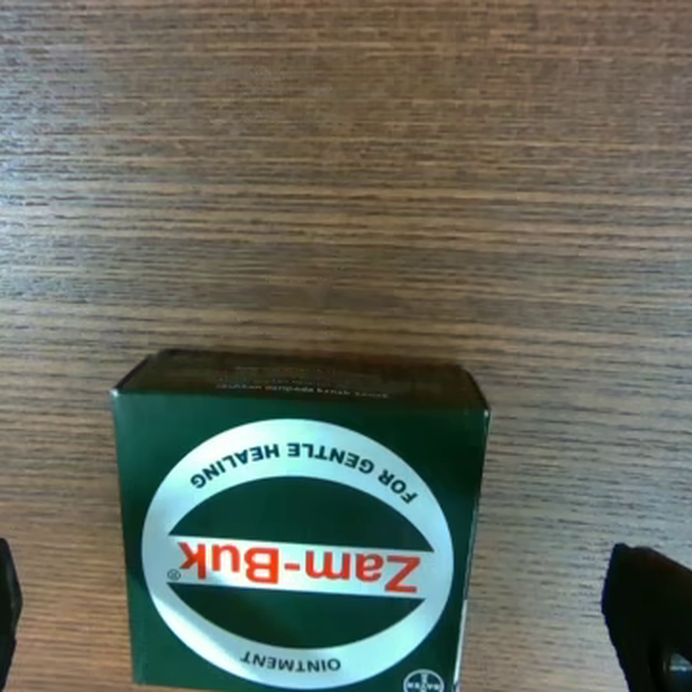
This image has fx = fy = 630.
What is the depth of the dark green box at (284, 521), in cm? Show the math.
Real size ~ 6.2 cm
Endpoints: (124, 520), (474, 523)
Size in the image = sqrt((474 - 124)**2 + (523 - 520)**2) = 350 px
Distance from the camera = focal length * real size / size in the image = 630 * 6.2 / 350 = 11.2 cm
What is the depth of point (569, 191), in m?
0.120
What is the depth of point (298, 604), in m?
0.114
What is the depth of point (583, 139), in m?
0.117
